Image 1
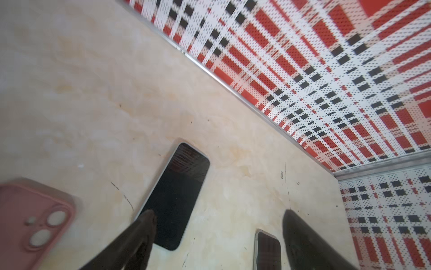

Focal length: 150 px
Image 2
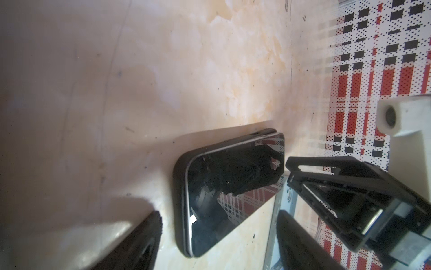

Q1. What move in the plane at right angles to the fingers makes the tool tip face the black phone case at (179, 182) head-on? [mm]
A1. Needs 24 mm to the left and 18 mm up to point at the black phone case at (179, 182).

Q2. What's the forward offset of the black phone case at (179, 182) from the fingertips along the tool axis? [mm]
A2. It's 12 mm.

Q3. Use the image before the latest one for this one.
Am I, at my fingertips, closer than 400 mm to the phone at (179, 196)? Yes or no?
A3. Yes.

